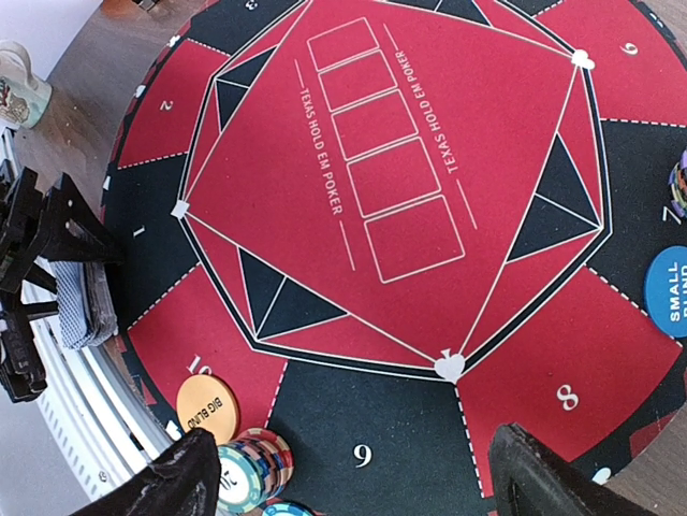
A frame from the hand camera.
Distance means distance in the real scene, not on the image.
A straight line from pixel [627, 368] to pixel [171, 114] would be 36 cm long.
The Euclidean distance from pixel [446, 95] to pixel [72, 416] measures 40 cm.
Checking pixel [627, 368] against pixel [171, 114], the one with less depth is pixel [627, 368].
